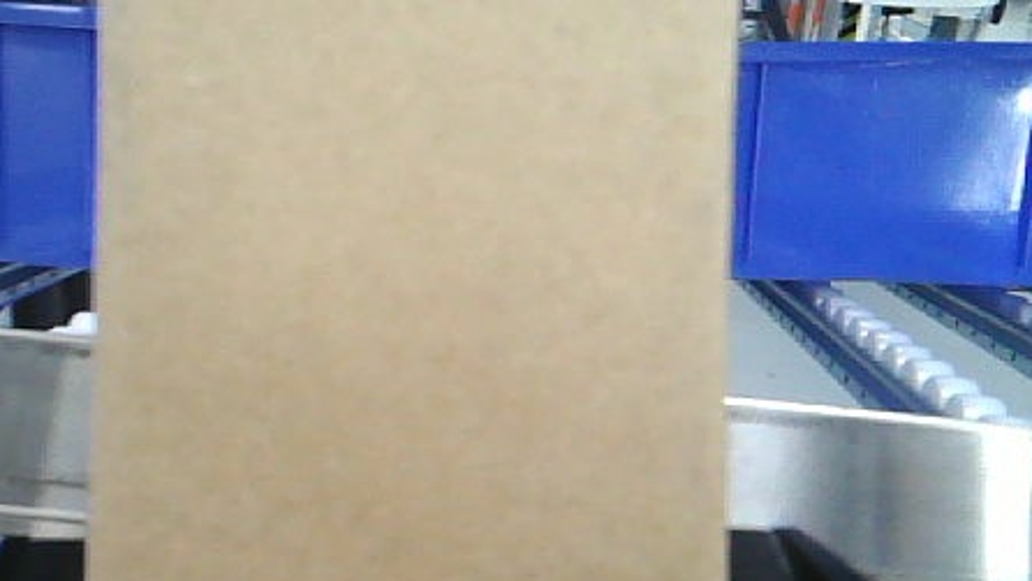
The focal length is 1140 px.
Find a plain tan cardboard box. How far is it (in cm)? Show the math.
Pixel: (410, 309)
Endpoints: (100, 328), (725, 338)
Apparent size = √((725 − 100)² + (338 − 328)²) = 625 px
Actual size ≈ 4.4 cm
Distance = focal length × actual size ÷ apparent size = 1140 × 4.4 ÷ 625 = 8.0 cm
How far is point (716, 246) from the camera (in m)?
0.08
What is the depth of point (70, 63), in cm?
74.2
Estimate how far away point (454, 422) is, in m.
0.08
